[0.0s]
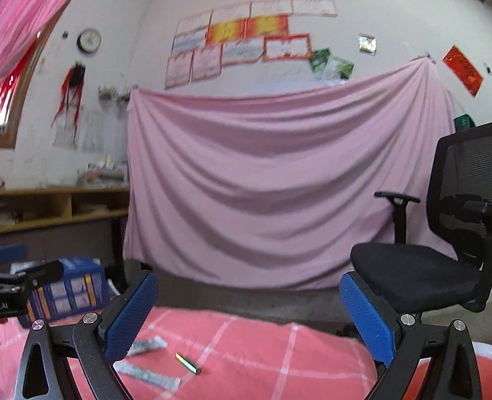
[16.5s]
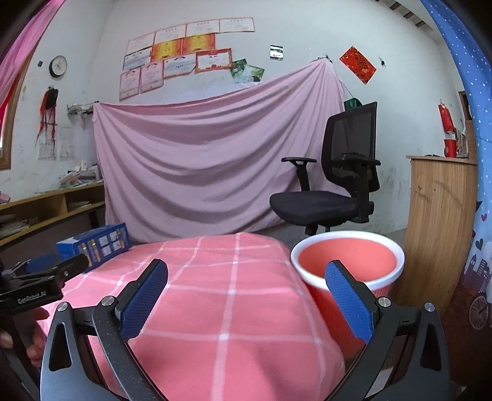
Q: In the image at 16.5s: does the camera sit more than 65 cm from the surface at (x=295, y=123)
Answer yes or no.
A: Yes
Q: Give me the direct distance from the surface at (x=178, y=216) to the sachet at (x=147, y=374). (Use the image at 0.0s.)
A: Roughly 97.9 cm
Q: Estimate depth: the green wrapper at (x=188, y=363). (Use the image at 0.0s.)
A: Roughly 20.5 cm
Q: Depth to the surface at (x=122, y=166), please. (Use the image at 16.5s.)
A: Roughly 111.4 cm
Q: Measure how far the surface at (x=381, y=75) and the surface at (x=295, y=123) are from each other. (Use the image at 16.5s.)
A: Roughly 120.5 cm
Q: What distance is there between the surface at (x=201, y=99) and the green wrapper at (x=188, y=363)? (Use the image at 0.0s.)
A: Roughly 115.3 cm
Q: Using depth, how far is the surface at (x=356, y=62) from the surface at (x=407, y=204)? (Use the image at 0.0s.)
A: Roughly 79.4 cm
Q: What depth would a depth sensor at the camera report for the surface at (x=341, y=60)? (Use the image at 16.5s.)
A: Roughly 111.2 cm
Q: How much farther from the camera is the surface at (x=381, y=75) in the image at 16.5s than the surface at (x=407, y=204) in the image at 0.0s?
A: 33.3 cm
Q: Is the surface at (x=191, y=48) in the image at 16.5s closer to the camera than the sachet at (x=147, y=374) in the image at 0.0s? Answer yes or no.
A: No
